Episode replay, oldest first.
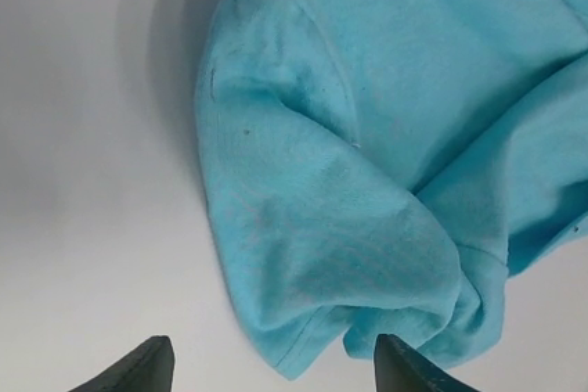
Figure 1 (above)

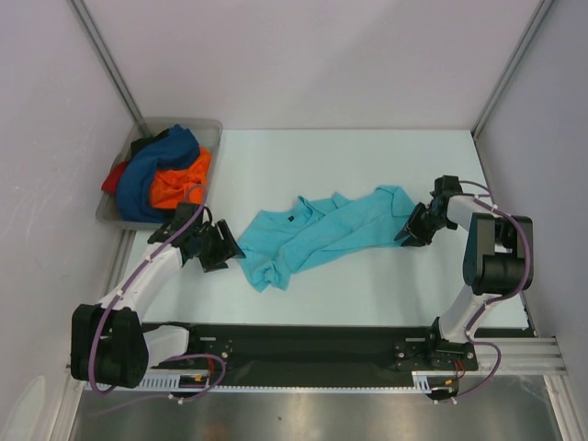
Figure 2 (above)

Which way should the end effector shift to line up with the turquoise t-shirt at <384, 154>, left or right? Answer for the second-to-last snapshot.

right

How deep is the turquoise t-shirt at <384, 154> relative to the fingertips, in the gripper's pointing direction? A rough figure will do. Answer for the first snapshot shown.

9 cm

